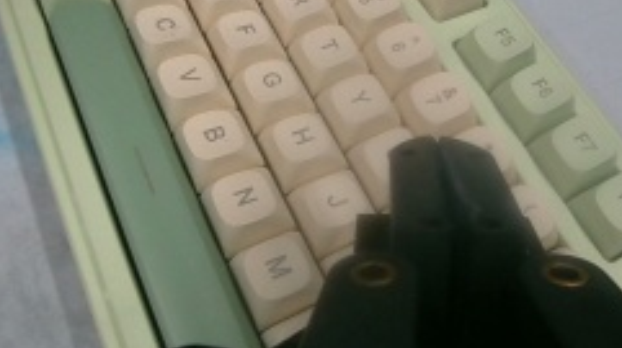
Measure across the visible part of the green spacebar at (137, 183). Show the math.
Actual size: about 1.7 cm
Opposite edges: (110, 195), (181, 165)
Apparent size = sqrt((181 - 110)^2 + (195 - 165)^2) = 77 px
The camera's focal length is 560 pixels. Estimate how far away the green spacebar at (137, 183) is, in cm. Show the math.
Distance = focal length * actual size / apparent size = 560 * 1.7 / 77 = 12.4 cm
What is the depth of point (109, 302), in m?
0.12
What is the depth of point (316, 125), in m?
0.14
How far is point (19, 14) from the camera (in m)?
0.15
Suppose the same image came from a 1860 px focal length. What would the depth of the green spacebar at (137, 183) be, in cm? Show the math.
Distance = focal length * actual size / apparent size = 1860 * 1.7 / 77 = 41.1 cm
